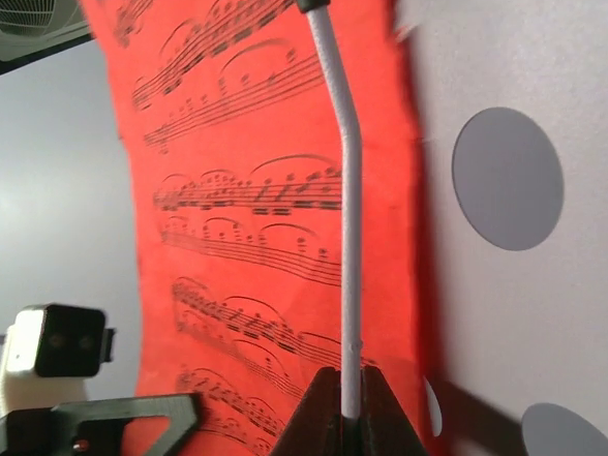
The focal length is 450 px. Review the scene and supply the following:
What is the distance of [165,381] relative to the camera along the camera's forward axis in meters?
0.250

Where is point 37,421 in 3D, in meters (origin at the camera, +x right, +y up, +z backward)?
(-0.134, -0.098, -0.234)

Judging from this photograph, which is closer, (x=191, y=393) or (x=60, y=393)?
(x=191, y=393)

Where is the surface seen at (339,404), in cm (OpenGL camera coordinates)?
(0.6, -3.2, -7.8)

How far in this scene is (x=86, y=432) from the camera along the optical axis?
0.766 feet

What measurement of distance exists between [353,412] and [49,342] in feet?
0.805

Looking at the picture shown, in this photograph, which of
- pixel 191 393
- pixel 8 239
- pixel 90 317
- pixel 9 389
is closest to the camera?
pixel 191 393

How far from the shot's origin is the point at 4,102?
571mm

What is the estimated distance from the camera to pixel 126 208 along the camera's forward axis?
0.578 meters

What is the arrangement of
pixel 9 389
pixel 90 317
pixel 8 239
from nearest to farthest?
pixel 9 389 < pixel 90 317 < pixel 8 239

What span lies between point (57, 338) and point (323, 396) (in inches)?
9.58

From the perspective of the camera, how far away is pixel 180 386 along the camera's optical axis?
236 mm

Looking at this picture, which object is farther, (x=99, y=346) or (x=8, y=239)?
(x=8, y=239)

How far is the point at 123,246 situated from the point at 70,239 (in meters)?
0.063

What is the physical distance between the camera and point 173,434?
0.710 ft

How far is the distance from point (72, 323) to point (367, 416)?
258mm

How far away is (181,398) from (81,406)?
5.6 centimetres

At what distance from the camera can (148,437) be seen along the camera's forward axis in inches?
8.86

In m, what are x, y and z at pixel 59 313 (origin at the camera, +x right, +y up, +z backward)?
(-0.143, -0.051, -0.273)

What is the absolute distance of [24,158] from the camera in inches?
22.54

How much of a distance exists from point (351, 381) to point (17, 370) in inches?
9.87

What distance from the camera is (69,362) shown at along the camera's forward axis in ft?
0.893

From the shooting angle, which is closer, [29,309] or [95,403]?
[95,403]
